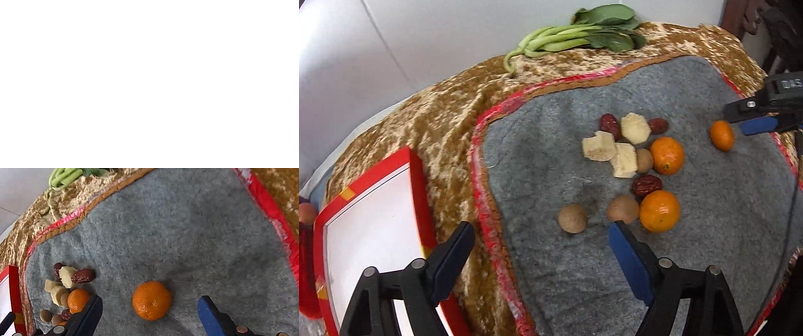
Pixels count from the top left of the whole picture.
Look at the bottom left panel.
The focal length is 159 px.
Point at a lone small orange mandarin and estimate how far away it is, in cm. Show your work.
Location: (152, 300)
Opposite edges: (137, 286), (165, 314)
Span in pixels = √((165 − 137)² + (314 − 286)²) = 40 px
Real span ≈ 3.7 cm
Depth = focal length × real span / span in pixels = 159 × 3.7 / 40 = 14.7 cm
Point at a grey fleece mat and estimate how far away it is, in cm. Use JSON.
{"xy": [184, 222], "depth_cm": 14.8}
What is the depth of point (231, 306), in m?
0.121
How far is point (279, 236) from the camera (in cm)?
10.8
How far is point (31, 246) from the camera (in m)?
0.253
